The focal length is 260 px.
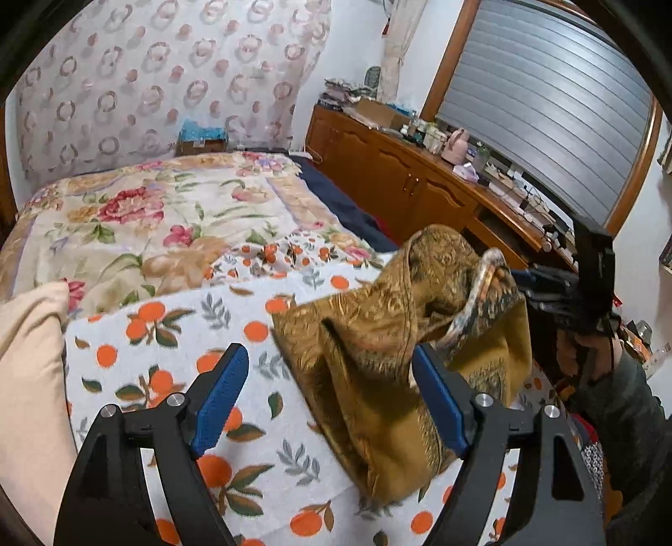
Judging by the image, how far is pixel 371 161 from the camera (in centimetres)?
140.6

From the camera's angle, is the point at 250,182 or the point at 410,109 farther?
the point at 410,109

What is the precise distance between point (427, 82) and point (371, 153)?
74.0 centimetres

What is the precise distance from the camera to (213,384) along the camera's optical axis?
0.080 meters

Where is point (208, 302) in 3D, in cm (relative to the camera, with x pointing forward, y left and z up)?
(20.1, 10.1, -1.6)

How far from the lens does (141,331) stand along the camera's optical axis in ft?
0.541

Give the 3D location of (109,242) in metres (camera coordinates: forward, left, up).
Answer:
(0.486, 0.568, 0.108)

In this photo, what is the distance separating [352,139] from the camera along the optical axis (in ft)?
4.845

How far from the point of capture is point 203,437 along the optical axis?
62 millimetres

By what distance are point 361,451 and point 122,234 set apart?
72.4 cm

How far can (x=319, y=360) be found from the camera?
0.178m

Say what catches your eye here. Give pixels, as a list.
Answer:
- cream-coloured pillow [29, 357]

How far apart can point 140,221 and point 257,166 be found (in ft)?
1.820

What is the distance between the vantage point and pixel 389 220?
4.670ft

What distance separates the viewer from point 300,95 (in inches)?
59.26

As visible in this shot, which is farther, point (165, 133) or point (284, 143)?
point (284, 143)

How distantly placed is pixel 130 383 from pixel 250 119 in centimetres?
179.2
